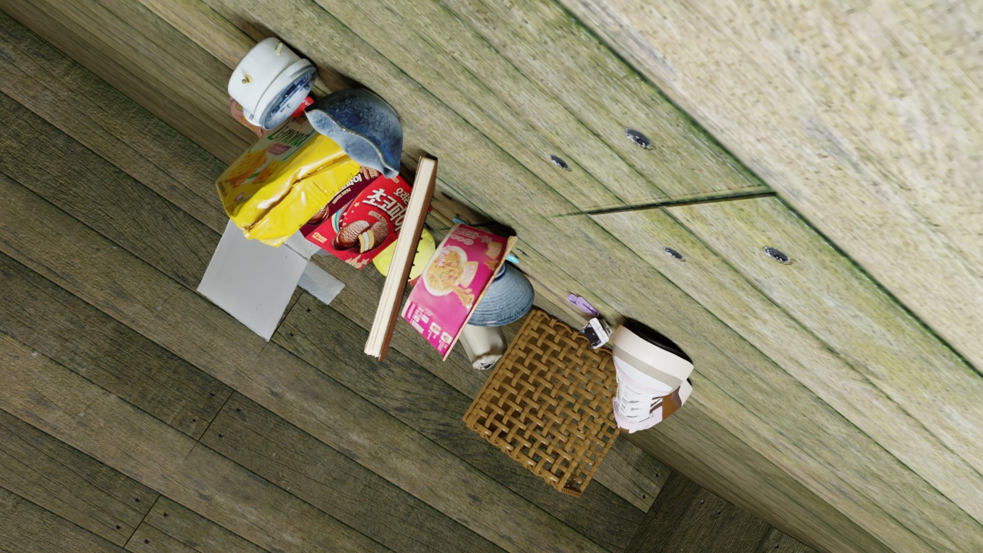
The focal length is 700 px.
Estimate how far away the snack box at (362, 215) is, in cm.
91.0
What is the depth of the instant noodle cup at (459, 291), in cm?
87.4
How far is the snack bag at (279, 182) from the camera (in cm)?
85.0
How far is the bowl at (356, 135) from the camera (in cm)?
70.1
